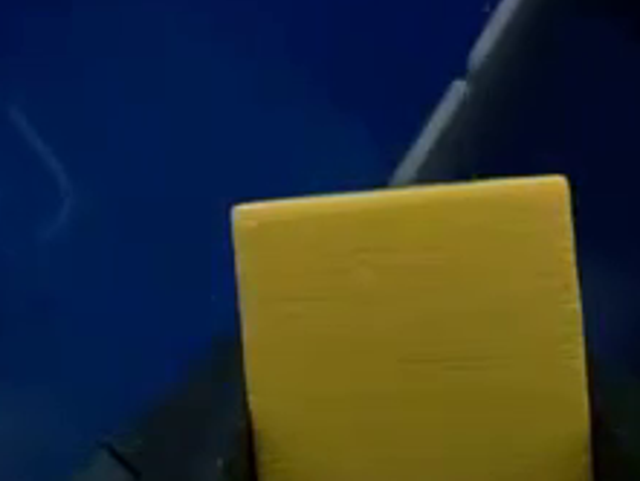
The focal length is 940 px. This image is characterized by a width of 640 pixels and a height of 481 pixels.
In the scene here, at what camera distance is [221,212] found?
14.41 inches

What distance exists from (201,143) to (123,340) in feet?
0.288

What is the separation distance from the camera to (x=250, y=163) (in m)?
0.376

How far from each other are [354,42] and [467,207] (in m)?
0.329

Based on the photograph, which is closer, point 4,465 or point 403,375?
point 403,375

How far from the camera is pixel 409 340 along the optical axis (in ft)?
0.285

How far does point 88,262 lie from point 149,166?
4.6 centimetres

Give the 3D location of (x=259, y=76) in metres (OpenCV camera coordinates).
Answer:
(-0.026, -0.069, 0.395)

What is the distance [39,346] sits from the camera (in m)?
0.337

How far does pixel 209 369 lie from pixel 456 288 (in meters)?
0.026

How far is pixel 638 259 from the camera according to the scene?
0.345m

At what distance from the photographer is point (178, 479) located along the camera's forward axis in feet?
0.231

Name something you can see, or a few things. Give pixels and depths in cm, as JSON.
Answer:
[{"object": "yellow block", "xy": [412, 352], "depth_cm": 8.7}]

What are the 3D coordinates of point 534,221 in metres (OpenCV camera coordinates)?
(0.020, -0.002, 0.087)

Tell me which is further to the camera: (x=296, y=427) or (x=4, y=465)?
(x=4, y=465)

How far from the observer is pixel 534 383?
87mm

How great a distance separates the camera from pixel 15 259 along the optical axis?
35.2cm
